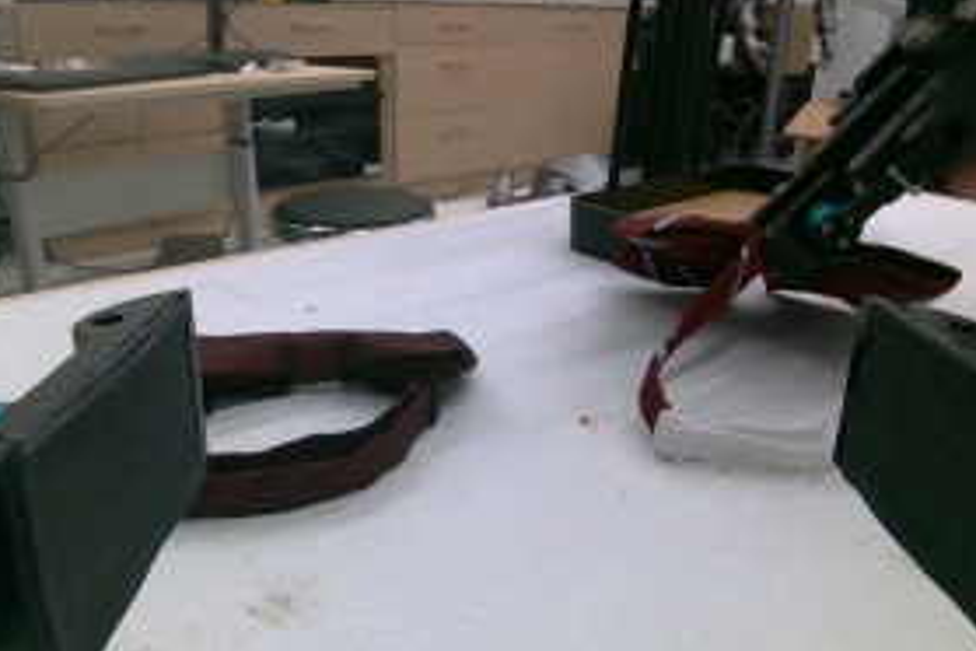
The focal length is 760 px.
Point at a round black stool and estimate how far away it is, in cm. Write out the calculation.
Location: (327, 211)
Edge pixels: (273, 220), (418, 196)
Apparent size = √((418 − 273)² + (220 − 196)²) = 147 px
Real size ≈ 29.6 cm
Distance from the camera = focal length × real size / apparent size = 760 × 29.6 / 147 = 153.0 cm
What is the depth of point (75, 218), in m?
1.765
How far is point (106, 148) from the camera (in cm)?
230.1
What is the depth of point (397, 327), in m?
0.347
